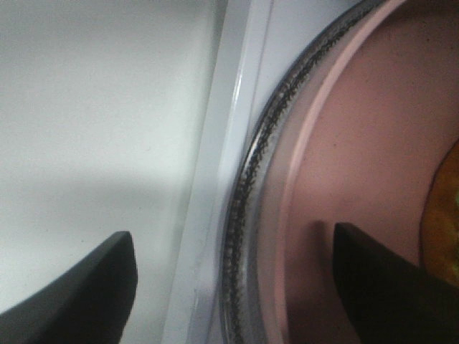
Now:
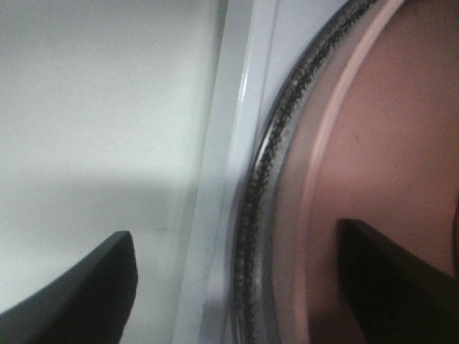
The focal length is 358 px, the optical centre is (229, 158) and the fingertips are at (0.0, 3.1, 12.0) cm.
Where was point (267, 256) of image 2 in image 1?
[253, 247]
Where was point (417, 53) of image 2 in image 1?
[388, 71]
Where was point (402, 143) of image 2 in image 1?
[376, 148]
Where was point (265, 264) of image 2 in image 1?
[250, 254]
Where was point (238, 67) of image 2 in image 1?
[232, 78]
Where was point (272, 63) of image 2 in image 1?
[262, 76]
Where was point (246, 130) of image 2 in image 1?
[237, 135]
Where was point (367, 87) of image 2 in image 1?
[343, 100]
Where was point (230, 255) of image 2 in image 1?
[220, 245]
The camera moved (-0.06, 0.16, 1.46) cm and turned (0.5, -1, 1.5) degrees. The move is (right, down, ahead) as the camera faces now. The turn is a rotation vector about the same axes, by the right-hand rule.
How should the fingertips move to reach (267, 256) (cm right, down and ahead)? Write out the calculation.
In image 1: (253, 247)
Lens distortion: small
Corrected for the turn = (253, 247) rotated by (-0.5, 1, -1.5) degrees = (262, 250)
Parallax in y = 250 − 256 = -6 px, too small to triangulate
Depth by eye ≈ 11.0 cm
Right of the camera = (x − centre x) × depth / focal length = (267 − 229) × 11.0 / 358 = 1.2 cm
Down from the camera = (y − centre y) × depth / focal length = (256 − 158) × 11.0 / 358 = 3.0 cm
Offset = (right, down, depth) − fingertips = (1.2, 3.0, 11.0) − (0.0, 3.1, 12.0) = (1.2, -0.1, -1.0) cm
Is that point where the fingertips would close? yes
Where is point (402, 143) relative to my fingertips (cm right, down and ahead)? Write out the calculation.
In image 1: (376, 148)
Lens distortion: small
Corrected for the turn = (376, 148) rotated by (-0.5, 1, -1.5) degrees = (383, 147)
Parallax in x = 383 − 402 = -19 px
Pixels from centre = 383 − 229 = 154 px
Depth = (focal length × move right − pixels from centre × move ahead) / parallax = (358 × (-0.06) − 154 × 1.46) / (-19) = (-21.48 − 224.84) / (-19) = -246.32 / (-19) = 13.0 cm
Right of the camera = (x − centre x) × depth / focal length = (402 − 229) × 13.0 / 358 = 6.3 cm
Down from the camera = (y − centre y) × depth / focal length = (143 − 158) × 13.0 / 358 = -0.5 cm
Offset = (right, down, depth) − fingertips = (6.3, -0.5, 13.0) − (0.0, 3.1, 12.0) = (6.3, -3.6, 1.0) cm
Is that point where the fingertips would close? no
